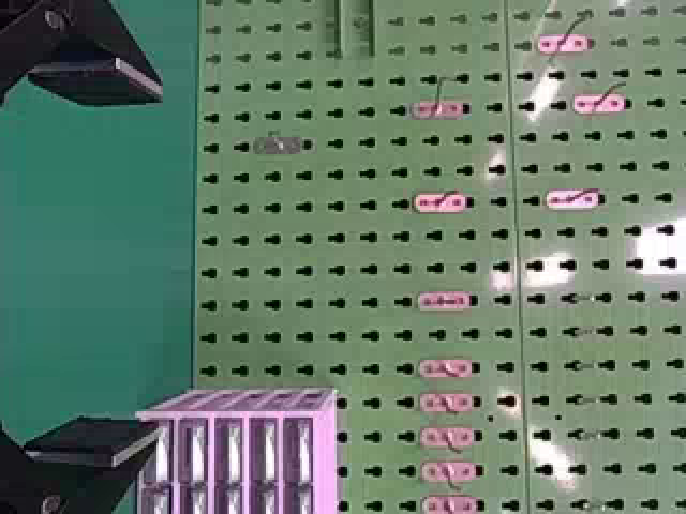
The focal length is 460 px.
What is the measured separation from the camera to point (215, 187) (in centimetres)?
73.9

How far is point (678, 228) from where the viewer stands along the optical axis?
65.2 centimetres

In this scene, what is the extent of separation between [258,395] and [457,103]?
20.74 inches

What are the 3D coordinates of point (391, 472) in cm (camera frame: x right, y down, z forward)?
(7.2, 31.6, 67.0)

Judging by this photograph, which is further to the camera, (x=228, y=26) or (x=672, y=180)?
(x=228, y=26)

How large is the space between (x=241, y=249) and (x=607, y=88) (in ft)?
2.03

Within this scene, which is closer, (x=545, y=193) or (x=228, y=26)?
(x=545, y=193)

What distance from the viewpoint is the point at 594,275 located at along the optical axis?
2.167 ft

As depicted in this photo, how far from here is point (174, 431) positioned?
55.3 centimetres

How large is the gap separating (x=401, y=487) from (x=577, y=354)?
0.32 metres

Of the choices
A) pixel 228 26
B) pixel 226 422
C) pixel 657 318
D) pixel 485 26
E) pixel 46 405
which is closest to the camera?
pixel 46 405

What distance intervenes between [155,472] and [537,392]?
1.686 ft

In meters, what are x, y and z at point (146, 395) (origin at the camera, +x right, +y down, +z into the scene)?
(-0.241, 0.171, 0.586)

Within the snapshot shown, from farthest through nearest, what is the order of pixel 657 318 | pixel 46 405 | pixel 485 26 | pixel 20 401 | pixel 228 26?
pixel 228 26, pixel 485 26, pixel 657 318, pixel 46 405, pixel 20 401

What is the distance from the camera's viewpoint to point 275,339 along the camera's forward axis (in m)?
0.72

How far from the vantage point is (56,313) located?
44.3cm

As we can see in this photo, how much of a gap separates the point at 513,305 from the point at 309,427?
1.128 feet

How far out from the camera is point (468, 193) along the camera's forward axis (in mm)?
693

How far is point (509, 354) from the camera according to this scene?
665 mm

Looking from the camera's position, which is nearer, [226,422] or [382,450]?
[226,422]

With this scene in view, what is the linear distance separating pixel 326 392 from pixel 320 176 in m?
0.32

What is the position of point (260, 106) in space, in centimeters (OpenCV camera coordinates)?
(-12.9, -23.9, 74.4)

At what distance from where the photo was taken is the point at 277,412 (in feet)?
1.80
